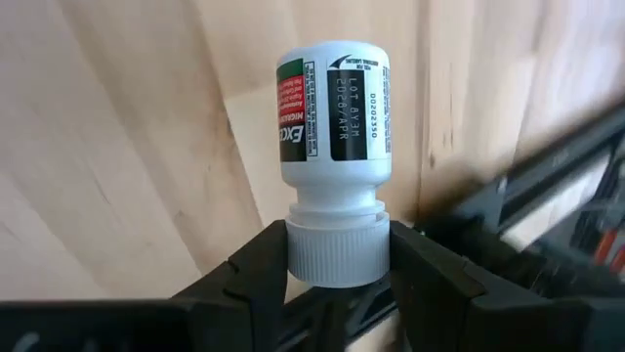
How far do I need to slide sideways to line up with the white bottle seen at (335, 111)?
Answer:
It's 4 mm to the left.
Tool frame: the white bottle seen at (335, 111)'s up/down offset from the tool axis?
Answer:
Jog 42 mm up.
